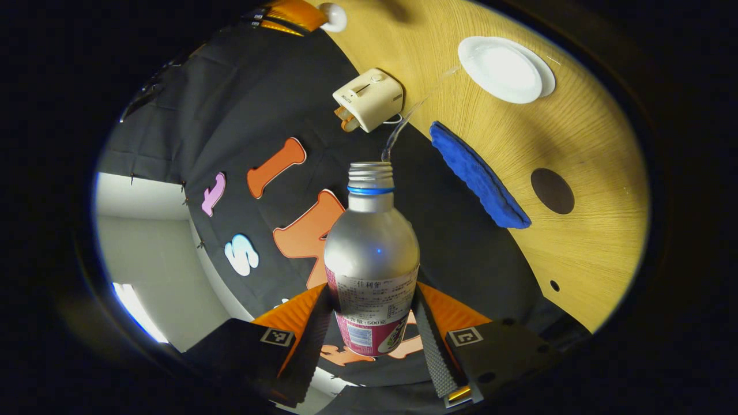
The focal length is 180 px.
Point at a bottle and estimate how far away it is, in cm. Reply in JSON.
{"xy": [372, 251], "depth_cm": 9.3}
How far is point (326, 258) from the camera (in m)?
0.106
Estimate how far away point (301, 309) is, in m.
0.095
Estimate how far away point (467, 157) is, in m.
0.329
